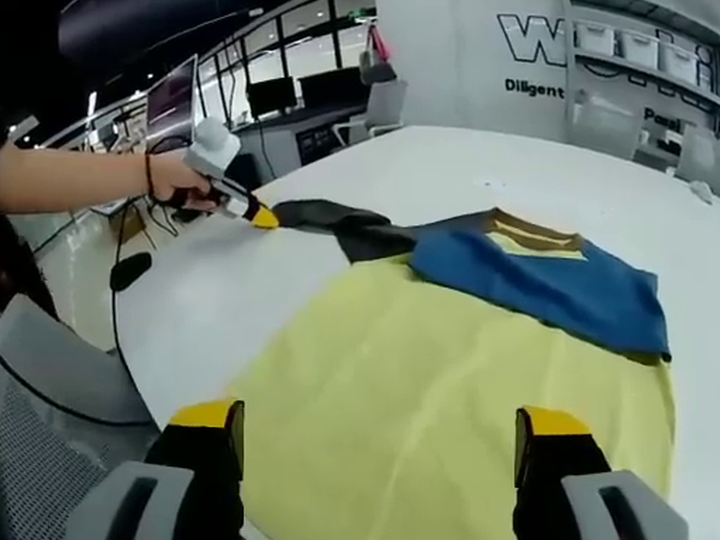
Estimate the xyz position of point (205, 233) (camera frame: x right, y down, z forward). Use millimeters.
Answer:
(-292, -69, 504)

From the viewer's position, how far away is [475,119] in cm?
227.0

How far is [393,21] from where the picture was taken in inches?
77.81

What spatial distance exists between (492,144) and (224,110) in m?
5.533

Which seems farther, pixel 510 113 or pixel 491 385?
pixel 510 113

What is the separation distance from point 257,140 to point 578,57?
103.74 inches

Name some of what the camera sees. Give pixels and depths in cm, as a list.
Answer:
- shirt (441,413): 18.2 cm
- garment (526,279): 26.3 cm

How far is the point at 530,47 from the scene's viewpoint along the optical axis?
1637 mm

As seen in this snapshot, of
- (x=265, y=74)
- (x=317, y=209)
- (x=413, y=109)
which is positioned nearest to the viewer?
(x=317, y=209)

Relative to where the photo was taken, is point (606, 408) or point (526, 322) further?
point (526, 322)

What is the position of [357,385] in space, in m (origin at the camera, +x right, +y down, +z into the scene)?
(-0.003, 0.087, 0.211)

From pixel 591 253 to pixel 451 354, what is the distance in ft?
0.779

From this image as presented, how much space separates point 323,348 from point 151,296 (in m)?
0.302

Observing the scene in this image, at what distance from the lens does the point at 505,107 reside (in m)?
2.080

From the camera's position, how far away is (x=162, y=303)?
34.2 cm

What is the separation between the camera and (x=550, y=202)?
1.375ft

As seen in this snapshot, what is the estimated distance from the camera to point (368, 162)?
27.37 inches

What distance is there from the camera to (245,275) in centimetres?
36.2
